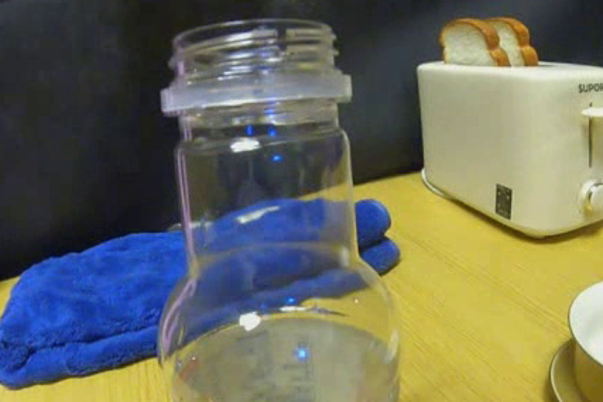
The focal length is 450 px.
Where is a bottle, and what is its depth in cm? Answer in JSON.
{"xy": [276, 322], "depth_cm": 8.6}
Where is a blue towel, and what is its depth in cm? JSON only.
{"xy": [75, 329], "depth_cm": 28.6}
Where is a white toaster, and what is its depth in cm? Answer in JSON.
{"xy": [520, 122], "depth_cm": 30.9}
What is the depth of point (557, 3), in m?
0.496
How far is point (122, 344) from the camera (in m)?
0.283
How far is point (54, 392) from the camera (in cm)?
25.7
